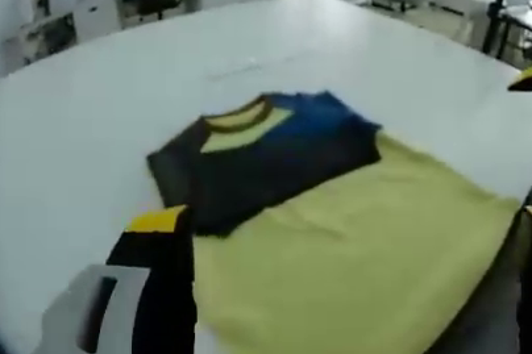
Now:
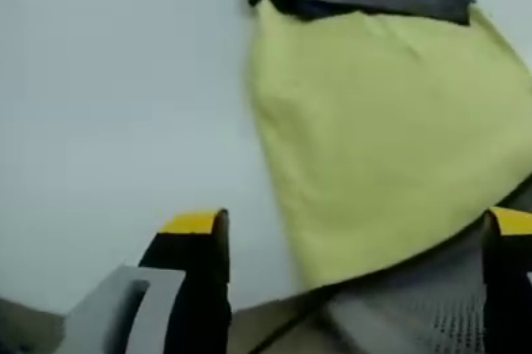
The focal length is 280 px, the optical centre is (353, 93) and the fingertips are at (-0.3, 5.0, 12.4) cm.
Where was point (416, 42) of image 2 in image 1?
[329, 215]
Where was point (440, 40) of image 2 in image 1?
[353, 195]
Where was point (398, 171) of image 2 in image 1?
[339, 345]
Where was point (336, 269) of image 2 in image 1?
out of view
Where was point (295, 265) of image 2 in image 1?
out of view
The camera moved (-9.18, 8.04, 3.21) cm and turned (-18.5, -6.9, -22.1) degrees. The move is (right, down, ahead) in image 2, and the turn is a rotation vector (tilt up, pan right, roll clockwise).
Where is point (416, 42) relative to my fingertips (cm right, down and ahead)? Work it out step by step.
Same point in image 1: (329, 215)
Lens distortion: too large to triangulate
Depth by eye ≈ 29.1 cm
Right of the camera ≈ 6.8 cm
Down from the camera ≈ -5.5 cm
From the fingertips = (right, down, depth) - fingertips = (6.8, -5.5, 29.1) - (-0.3, 5.0, 12.4) = (7.1, -10.5, 16.7) cm
If I closed now, would that point be between the fingertips? no
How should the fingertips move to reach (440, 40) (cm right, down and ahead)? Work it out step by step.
Same point in image 1: (353, 195)
Lens distortion: too large to triangulate
Depth by eye ≈ 31.0 cm
Right of the camera ≈ 10.1 cm
Down from the camera ≈ -6.2 cm
From the fingertips = (right, down, depth) - fingertips = (10.1, -6.2, 31.0) - (-0.3, 5.0, 12.4) = (10.4, -11.2, 18.6) cm
If I closed now, would that point be between the fingertips? no
